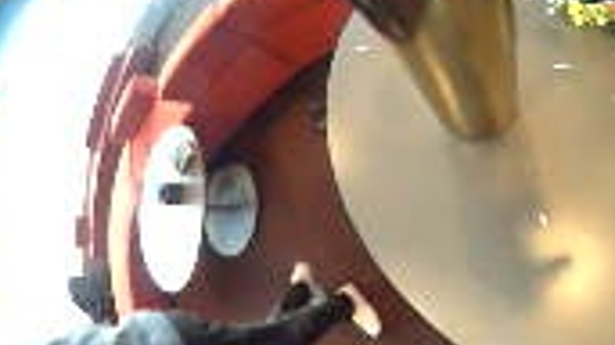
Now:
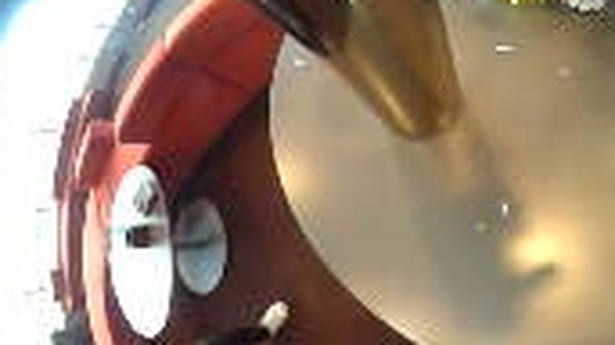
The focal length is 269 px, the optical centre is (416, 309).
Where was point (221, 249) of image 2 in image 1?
[250, 216]
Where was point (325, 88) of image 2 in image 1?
[386, 76]
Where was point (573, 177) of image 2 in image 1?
[610, 198]
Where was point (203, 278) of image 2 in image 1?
[229, 241]
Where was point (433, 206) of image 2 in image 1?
[474, 205]
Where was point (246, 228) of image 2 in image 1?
[277, 198]
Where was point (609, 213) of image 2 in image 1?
out of view
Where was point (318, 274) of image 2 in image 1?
[344, 253]
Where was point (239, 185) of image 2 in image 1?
[276, 155]
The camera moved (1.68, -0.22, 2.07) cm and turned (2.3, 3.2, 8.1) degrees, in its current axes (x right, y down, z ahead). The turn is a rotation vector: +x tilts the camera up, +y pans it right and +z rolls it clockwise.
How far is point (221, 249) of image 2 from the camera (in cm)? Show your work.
In image 1: (250, 216)
Lens distortion: too large to triangulate
Estimated depth ≈ 143.7 cm
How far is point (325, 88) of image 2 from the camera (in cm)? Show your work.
In image 1: (386, 76)
Lens distortion: too large to triangulate
Estimated depth ≈ 30.2 cm
